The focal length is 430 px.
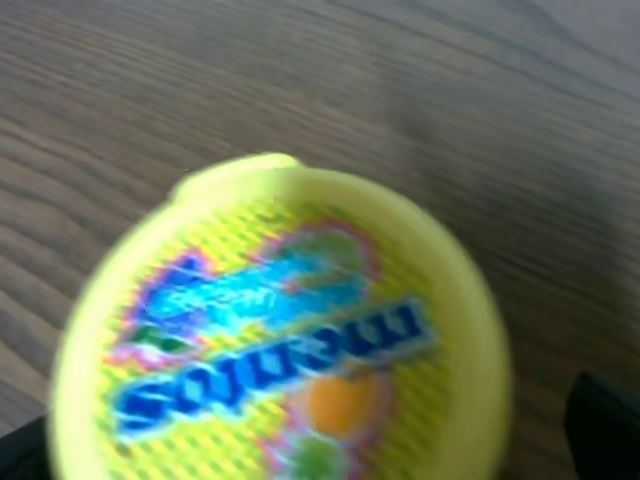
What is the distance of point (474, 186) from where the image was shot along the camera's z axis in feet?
0.53

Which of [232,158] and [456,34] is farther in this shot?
[456,34]

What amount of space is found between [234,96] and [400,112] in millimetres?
72

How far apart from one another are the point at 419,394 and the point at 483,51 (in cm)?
18.1

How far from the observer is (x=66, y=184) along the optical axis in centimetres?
17.7

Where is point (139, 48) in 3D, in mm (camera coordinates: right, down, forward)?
(-83, -89, 209)

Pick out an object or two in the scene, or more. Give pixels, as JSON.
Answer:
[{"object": "printed lid", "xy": [282, 335]}]

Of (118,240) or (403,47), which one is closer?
(118,240)

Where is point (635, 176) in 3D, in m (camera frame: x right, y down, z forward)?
(0.124, -0.025, 0.158)

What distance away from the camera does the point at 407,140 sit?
0.569ft

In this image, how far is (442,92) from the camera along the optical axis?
183 mm

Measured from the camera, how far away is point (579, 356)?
0.430 feet

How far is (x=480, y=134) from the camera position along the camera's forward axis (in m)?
0.17

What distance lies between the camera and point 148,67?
7.97 inches

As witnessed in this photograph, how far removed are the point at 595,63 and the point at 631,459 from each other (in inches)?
7.16

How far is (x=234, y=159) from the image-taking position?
0.18 meters

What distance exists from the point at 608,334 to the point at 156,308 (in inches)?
5.39

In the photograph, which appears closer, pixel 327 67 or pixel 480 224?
pixel 480 224
